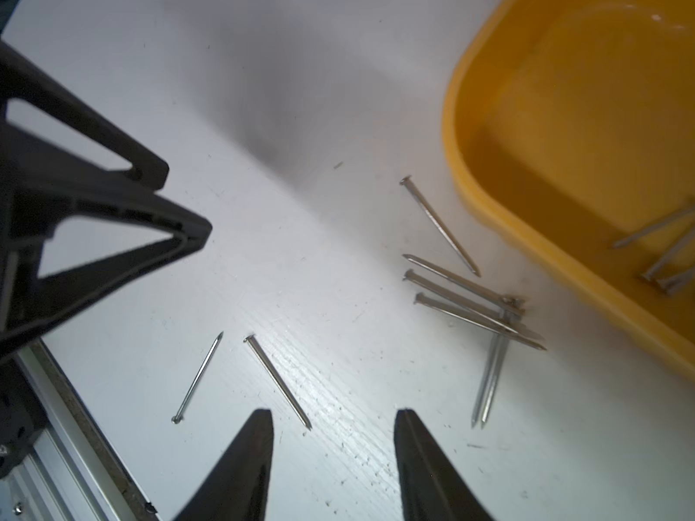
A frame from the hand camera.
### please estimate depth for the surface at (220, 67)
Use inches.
9.2 in

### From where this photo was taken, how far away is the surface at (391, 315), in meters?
0.191 m

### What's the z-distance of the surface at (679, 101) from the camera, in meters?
0.164 m

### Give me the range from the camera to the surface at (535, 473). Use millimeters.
169 mm

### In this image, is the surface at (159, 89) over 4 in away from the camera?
yes

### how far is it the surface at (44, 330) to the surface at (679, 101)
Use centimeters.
29.2 cm

